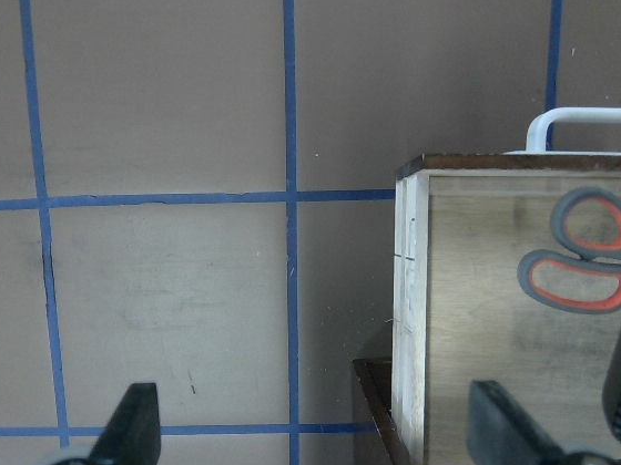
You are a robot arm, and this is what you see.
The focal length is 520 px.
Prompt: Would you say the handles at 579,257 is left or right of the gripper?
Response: right

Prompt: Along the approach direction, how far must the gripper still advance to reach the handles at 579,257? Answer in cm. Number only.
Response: 22.2

